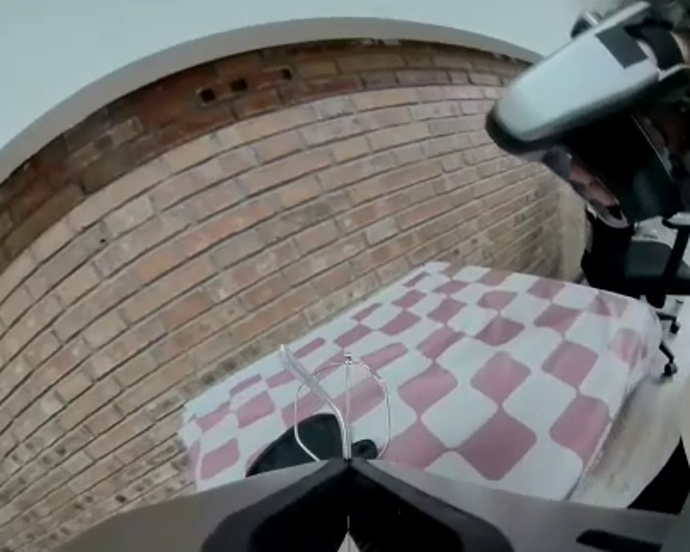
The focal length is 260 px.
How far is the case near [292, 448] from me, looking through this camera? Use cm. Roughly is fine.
The depth is 29 centimetres.
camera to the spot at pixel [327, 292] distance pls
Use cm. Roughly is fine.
The spot at pixel [327, 292] sits about 69 centimetres away.
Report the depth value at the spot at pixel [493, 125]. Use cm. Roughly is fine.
10 centimetres or so.
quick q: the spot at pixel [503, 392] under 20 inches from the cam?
Yes
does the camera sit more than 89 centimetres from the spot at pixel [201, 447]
No
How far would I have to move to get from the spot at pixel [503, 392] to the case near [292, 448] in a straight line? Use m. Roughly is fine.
Just about 0.30 metres.
